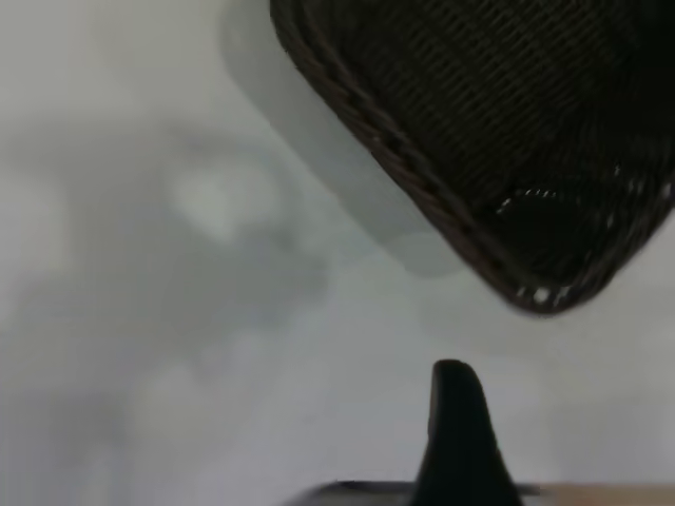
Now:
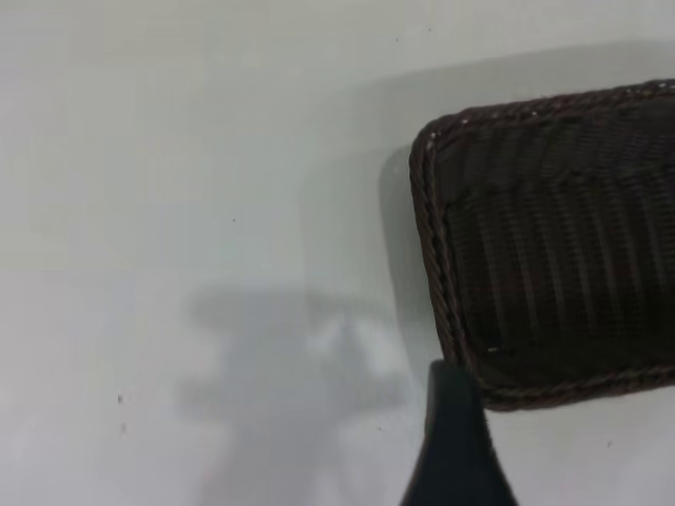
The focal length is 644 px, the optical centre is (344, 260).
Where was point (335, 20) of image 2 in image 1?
out of view
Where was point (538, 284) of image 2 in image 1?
[562, 102]
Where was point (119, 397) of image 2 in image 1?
out of view
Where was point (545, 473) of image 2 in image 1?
[482, 330]
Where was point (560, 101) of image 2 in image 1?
out of view
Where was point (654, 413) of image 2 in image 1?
[617, 300]
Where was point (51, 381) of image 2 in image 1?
out of view
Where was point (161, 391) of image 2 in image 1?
[7, 49]
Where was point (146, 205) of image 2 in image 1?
out of view
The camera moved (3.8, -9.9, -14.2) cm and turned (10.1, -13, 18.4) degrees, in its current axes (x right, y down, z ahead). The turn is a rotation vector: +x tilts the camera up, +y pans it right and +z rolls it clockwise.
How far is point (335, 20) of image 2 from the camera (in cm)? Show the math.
Match in image 1: out of view, so can't triangulate
Depth ≈ 54.1 cm
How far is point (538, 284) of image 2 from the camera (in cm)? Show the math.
Match in image 1: (562, 102)
Lens distortion: small
Without the rotation = (562, 102) rotated by (-10.1, 13, -18.4) degrees = (677, 120)
Disparity in y = 120 − 284 = -164 px
Pixels from centre = 120 − 260 = -140 px
Depth = (focal length × move down − pixels from centre × move ahead) ÷ disparity = (644 × (-9.9) − (-140) × (-14.2)) ÷ (-164) = (-6375.6 − 1988) ÷ (-164) = -8363.6 ÷ (-164) = 51.0 cm
